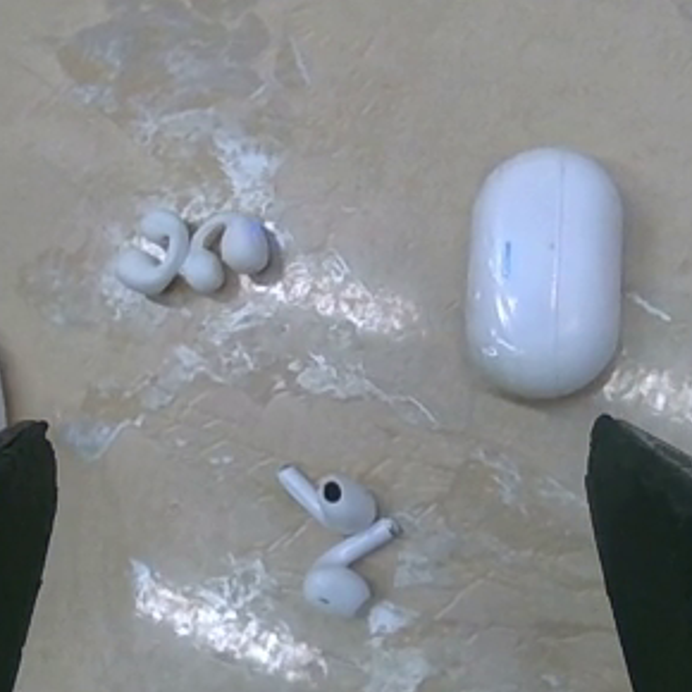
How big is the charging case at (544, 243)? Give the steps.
Physical span ~ 6.5 cm
Edges: (544, 149), (544, 397)
Span in the image = 397 - 149 = 248 px
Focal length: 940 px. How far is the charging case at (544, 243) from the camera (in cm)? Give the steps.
Depth = focal length * physical span / span in the image = 940 * 6.5 / 248 = 24.6 cm
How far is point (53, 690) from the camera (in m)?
0.286
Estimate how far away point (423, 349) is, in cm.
27.1
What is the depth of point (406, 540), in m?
0.261
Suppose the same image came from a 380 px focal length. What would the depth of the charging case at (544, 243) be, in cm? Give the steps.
Depth = focal length * physical span / span in the image = 380 * 6.5 / 248 = 10.0 cm
